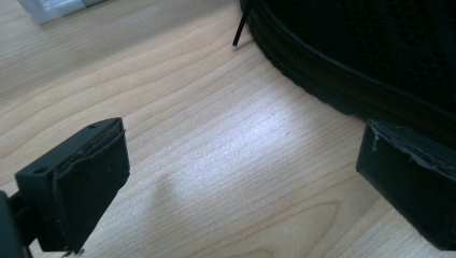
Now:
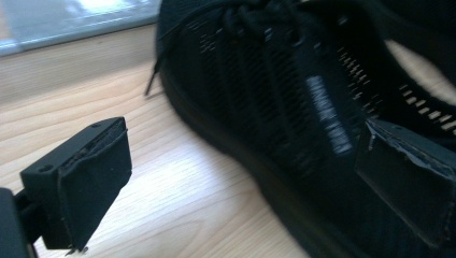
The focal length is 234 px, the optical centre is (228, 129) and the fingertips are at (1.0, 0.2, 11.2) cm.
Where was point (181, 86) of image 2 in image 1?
[286, 26]
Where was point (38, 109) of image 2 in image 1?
[112, 71]
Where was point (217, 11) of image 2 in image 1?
out of view
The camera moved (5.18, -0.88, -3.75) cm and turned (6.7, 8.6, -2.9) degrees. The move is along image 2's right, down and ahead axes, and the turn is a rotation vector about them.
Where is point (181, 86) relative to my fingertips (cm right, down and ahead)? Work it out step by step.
In image 1: (286, 26)
Lens distortion: small
Corrected for the turn = (286, 26) rotated by (-6.7, -8.6, 2.9) degrees = (252, 61)
Disparity in x = 252 - 181 = 71 px
Pixels from centre = 252 - 228 = 24 px
Depth = (focal length * move right - pixels from centre * move ahead) / disparity = (234 * 5.18 - 24 * (-3.75)) / 71 = (1212.12 - (-90)) / 71 = 1302.12 / 71 = 18.3 cm
Right of the camera = (x - centre x) * depth / focal length = (181 - 228) * 18.3 / 234 = -3.7 cm
Down from the camera = (y - centre y) * depth / focal length = (86 - 129) * 18.3 / 234 = -3.4 cm
From the fingertips = (right, down, depth) - fingertips = (-3.7, -3.4, 18.3) - (1.0, 0.2, 11.2) = (-4.7, -3.6, 7.1) cm
Between the fingers? no
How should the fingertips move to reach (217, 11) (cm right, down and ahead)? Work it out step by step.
In image 1: out of view, so can't triangulate
Depth by eye ~ 17.3 cm
Right of the camera = (x - centre x) * depth / focal length = (217 - 228) * 17.3 / 234 = -0.8 cm
Down from the camera = (y - centre y) * depth / focal length = (11 - 129) * 17.3 / 234 = -8.7 cm
From the fingertips = (right, down, depth) - fingertips = (-0.8, -8.7, 17.3) - (1.0, 0.2, 11.2) = (-1.8, -8.9, 6.1) cm
Between the fingers? no
